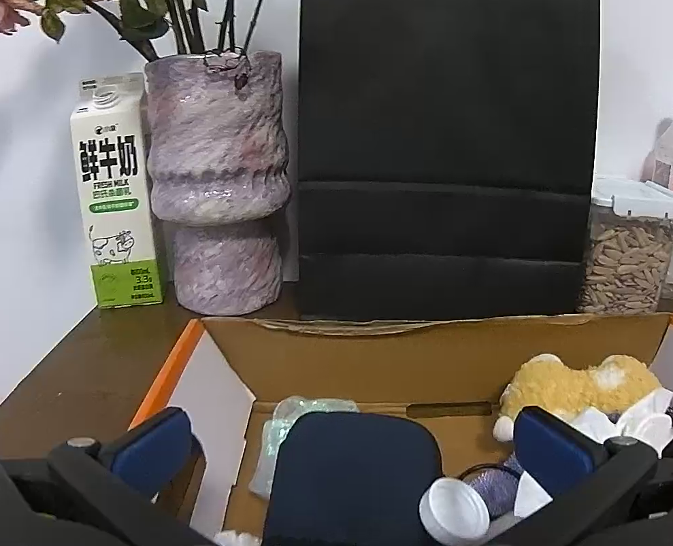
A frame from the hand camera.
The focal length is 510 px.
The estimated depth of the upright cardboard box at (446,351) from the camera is 12 in.
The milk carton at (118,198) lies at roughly 18 in from the camera.
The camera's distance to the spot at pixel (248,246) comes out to 18 in.
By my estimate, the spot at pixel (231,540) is 8 in from the camera.
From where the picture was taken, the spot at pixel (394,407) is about 13 in away.
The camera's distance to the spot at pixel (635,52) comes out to 18 in.
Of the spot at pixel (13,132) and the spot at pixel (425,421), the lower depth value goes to the spot at pixel (425,421).
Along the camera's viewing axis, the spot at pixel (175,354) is 10 in out.
